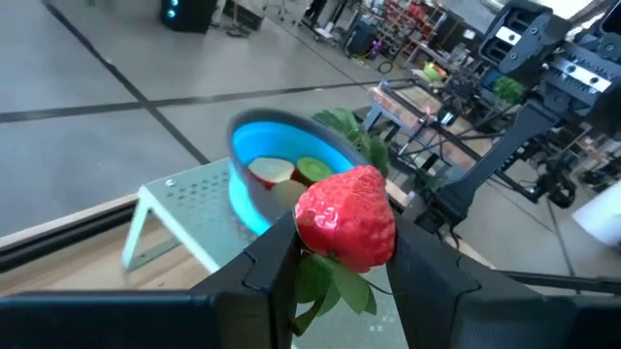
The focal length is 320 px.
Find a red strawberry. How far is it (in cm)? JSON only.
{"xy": [343, 212], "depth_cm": 8.8}
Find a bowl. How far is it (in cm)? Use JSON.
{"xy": [270, 134], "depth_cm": 40.3}
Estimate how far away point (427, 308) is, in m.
0.073
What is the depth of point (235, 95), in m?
2.814
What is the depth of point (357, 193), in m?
0.094
